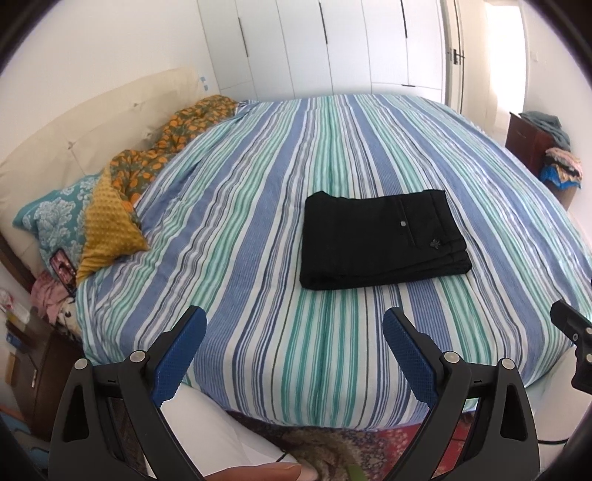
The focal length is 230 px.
[request] Please identify which of the folded pants at column 381, row 241 and the striped bed at column 258, row 221 is nearest the camera.
[reply] folded pants
[request] What distance is the surface at column 342, row 240 from the camera at, in millimeters? No need to be exact.
[reply] 398
[request] How far back from the surface at column 242, row 377 is the surface at column 283, row 327 along the optical axis, in millimeters? No need to be exact.
[reply] 51
[request] Out of the surface at column 419, row 206 and the surface at column 302, row 382, which is closer in?
[reply] surface at column 302, row 382
[request] what is distance of the surface at column 309, row 308 to the camera
[millimeters] No need to be exact.
[reply] 339
